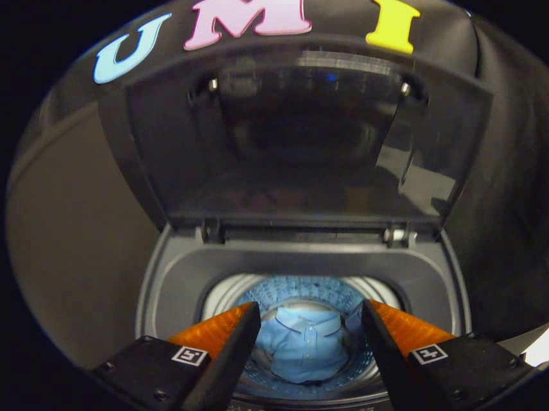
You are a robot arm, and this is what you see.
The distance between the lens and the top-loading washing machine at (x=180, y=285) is 0.238 m.
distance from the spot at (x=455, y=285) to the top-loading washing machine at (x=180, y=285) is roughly 0.349 m
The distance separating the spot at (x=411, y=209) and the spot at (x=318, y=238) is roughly 0.122 m.
